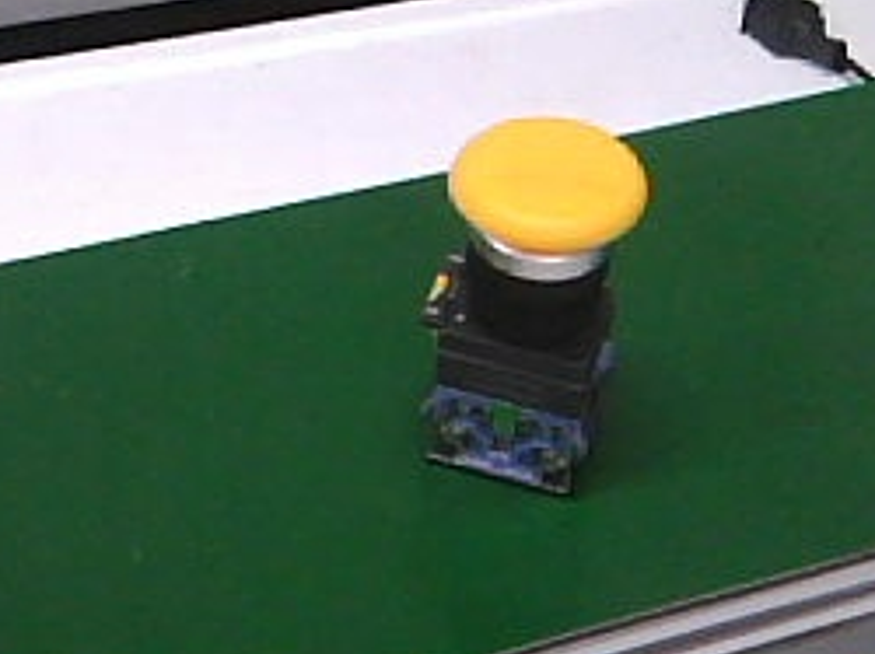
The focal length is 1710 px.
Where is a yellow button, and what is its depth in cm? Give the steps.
Pixel: (544, 187)
Endpoints: (449, 187), (645, 187)
Apparent size = 645 - 449 = 196 px
True size ~ 3.5 cm
Depth = focal length * true size / apparent size = 1710 * 3.5 / 196 = 30.5 cm
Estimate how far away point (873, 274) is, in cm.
42.3
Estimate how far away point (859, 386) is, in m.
0.396
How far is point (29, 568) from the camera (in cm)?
35.5
